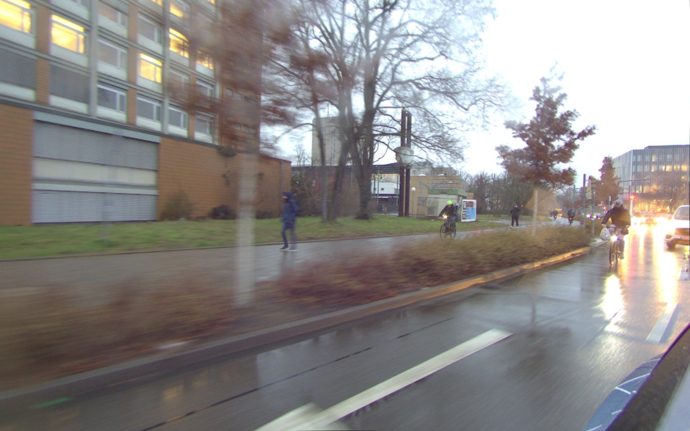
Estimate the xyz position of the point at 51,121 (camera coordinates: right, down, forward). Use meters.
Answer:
(-12.73, -3.80, 15.73)

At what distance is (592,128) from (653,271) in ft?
17.7

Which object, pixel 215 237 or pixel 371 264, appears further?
pixel 215 237

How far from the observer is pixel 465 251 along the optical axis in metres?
8.65

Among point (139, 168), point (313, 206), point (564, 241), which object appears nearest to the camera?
point (564, 241)

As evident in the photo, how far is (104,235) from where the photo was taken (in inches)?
416

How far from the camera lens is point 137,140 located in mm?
19296

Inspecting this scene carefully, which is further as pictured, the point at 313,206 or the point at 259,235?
the point at 313,206

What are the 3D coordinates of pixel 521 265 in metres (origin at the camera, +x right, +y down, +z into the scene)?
(4.74, 1.36, 9.33)

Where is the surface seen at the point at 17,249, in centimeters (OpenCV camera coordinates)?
(-749, 85, 827)

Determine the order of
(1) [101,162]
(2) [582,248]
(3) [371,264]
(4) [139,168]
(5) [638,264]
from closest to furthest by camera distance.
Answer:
(3) [371,264] → (5) [638,264] → (2) [582,248] → (1) [101,162] → (4) [139,168]

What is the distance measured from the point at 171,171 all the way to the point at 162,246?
42.1 feet

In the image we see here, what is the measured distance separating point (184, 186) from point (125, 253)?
557 inches

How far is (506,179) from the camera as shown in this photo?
46.1m

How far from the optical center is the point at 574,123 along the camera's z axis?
12330 millimetres

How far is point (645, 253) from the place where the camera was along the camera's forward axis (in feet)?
44.0

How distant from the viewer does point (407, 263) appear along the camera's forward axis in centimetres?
754

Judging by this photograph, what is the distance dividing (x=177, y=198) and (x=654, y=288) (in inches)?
829

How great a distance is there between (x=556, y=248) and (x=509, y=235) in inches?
112

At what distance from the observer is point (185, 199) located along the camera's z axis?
20.5m

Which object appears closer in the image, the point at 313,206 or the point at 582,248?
the point at 582,248

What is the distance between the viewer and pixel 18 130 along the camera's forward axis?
1468cm

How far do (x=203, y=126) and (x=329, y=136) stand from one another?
34.6ft
